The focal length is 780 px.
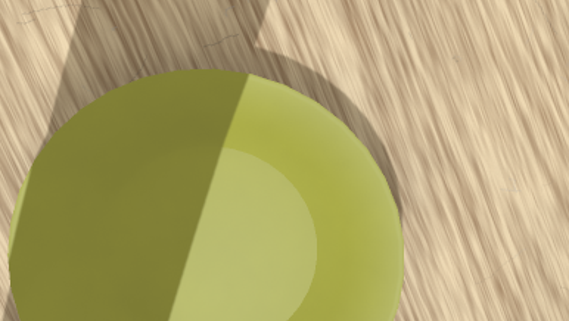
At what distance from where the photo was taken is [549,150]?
39.5cm

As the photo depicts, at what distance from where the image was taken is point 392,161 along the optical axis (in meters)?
0.396

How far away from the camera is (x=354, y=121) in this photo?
1.281 ft

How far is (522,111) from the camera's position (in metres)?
0.390

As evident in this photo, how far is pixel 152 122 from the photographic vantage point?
377 millimetres

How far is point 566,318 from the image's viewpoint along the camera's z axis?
1.371ft

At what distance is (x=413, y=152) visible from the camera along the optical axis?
1.295ft

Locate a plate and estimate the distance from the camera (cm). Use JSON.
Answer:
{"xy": [205, 256], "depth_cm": 40.3}

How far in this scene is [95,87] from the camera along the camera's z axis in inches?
15.15
